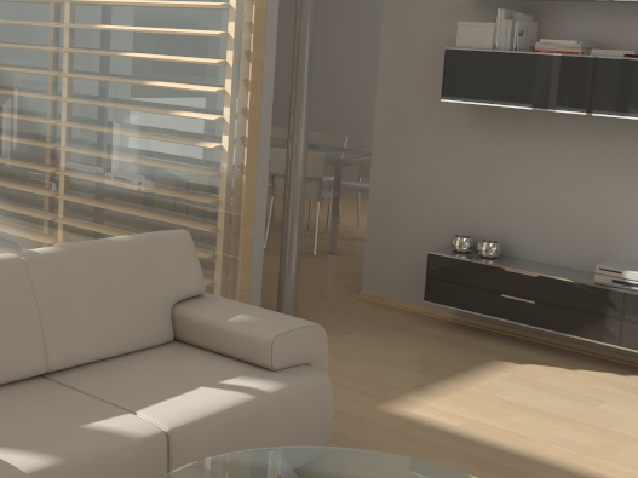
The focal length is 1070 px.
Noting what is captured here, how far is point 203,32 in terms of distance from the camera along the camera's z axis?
17.9 feet

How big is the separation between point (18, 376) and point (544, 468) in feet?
7.04

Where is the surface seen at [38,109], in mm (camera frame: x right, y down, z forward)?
(-1254, -579, 4703)

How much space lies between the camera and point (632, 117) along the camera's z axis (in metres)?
5.62

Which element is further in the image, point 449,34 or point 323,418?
point 449,34

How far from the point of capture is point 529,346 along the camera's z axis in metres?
6.26

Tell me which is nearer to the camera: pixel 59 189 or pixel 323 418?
pixel 323 418

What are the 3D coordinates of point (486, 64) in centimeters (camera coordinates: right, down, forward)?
(93, -98, 608)

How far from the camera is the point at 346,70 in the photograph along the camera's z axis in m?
11.6

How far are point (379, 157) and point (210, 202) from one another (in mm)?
1585

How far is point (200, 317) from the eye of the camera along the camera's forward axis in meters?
4.22

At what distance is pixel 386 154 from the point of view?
690cm

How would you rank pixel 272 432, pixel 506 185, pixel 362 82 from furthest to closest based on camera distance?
1. pixel 362 82
2. pixel 506 185
3. pixel 272 432

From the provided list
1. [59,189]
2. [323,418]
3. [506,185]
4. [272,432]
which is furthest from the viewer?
[506,185]

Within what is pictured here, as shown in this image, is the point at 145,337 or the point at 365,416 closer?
the point at 145,337

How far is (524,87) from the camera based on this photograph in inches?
234

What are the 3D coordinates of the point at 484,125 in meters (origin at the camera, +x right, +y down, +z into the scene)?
(0.98, -0.68, 6.46)

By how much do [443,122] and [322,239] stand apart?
2692 mm

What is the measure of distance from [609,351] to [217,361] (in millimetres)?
2859

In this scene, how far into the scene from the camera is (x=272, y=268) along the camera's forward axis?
25.7 feet

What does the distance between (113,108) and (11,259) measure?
149cm

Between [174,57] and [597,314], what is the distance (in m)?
2.61

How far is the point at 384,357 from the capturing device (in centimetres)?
583
